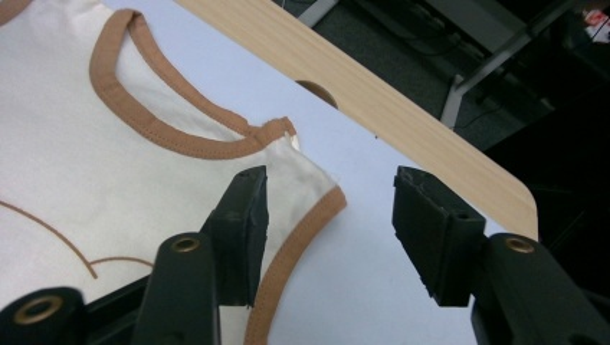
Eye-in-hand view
Query: the surface at column 451, row 61 or the bodysuit near column 108, row 187 nearer to camera
Result: The bodysuit near column 108, row 187 is closer.
Query: How much deeper does the surface at column 521, row 122 sit in the image than the surface at column 340, row 158?
Result: The surface at column 521, row 122 sits 1.453 m further back.
Query: Judge whether the surface at column 374, row 222 lies more than 0.1 m away from the camera. True or false?
Result: true
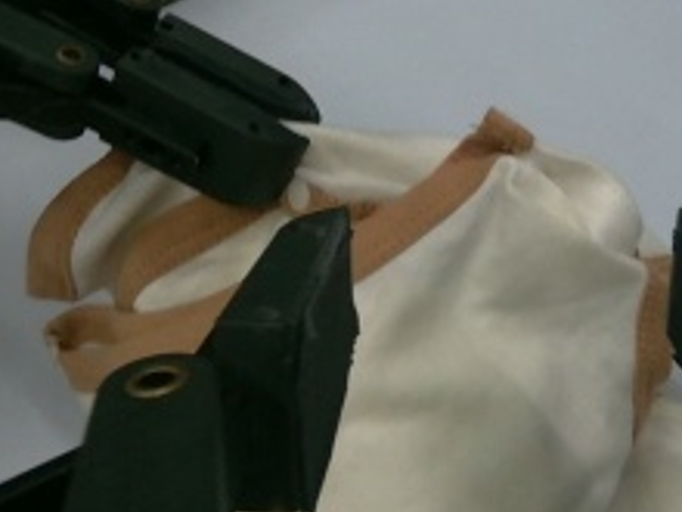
Query: the tan straps near column 131, row 259 or the cream cloth near column 482, row 389 nearer to camera
Result: The cream cloth is closer.
Query: How much deeper does the surface at column 348, row 175 sit in the image than the surface at column 494, row 507?
Result: The surface at column 348, row 175 sits 0.022 m further back.
Query: Judge whether the surface at column 485, row 423 lies more than 0.2 m away from the camera. True or false?
Result: false
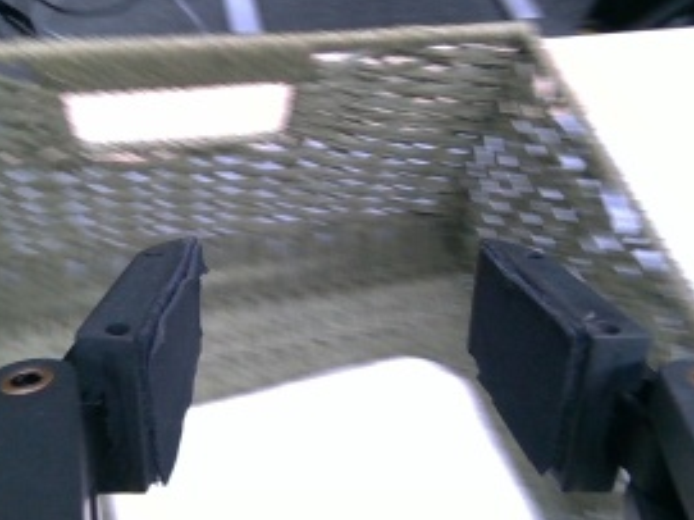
Query: the surface at column 580, row 157 or the cloth near column 321, row 477 nearer to camera
Result: The surface at column 580, row 157 is closer.
Query: How much deeper does the surface at column 556, row 149 sit in the image than the surface at column 157, row 454?
Result: The surface at column 556, row 149 sits 0.122 m further back.
Query: Judge whether the surface at column 559, row 498 lies more than 0.4 m away from the camera. True or false?
Result: false
